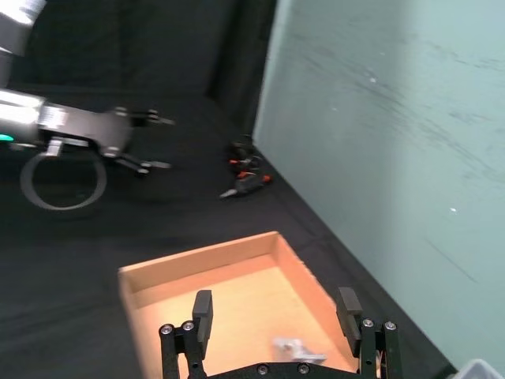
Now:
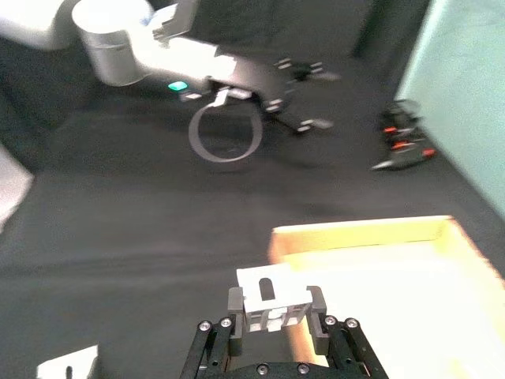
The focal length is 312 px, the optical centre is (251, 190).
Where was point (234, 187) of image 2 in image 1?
[81, 233]
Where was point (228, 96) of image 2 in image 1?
[64, 144]
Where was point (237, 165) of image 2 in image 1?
[86, 210]
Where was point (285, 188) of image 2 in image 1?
[136, 226]
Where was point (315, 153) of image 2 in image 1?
[167, 189]
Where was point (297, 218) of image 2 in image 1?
[148, 254]
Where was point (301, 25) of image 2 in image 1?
[153, 68]
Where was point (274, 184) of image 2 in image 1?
[126, 224]
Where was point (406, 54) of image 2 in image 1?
[254, 93]
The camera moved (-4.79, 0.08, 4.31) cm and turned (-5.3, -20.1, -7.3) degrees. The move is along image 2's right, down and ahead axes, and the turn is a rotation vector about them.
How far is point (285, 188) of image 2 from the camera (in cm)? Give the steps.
Same point in image 1: (136, 226)
Lens distortion: small
Corrected for the turn = (136, 226) rotated by (5.3, 20.1, 7.3) degrees = (249, 188)
Disparity in x = 249 − 285 = -36 px
Pixels from centre = 249 − 251 = -2 px
Depth = (focal length × move right − pixels from centre × move ahead) ÷ disparity = (312 × (-4.79) − (-2) × 4.31) ÷ (-36) = (-1494.48 − (-8.62)) ÷ (-36) = -1485.86 ÷ (-36) = 41.3 cm
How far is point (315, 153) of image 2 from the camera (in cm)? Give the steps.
Same point in image 1: (167, 189)
Lens distortion: small
Corrected for the turn = (167, 189) rotated by (5.3, 20.1, 7.3) degrees = (281, 157)
Disparity in x = 281 − 315 = -34 px
Pixels from centre = 281 − 251 = 30 px
Depth = (focal length × move right − pixels from centre × move ahead) ÷ disparity = (312 × (-4.79) − 30 × 4.31) ÷ (-34) = (-1494.48 − 129.3) ÷ (-34) = -1623.78 ÷ (-34) = 47.8 cm
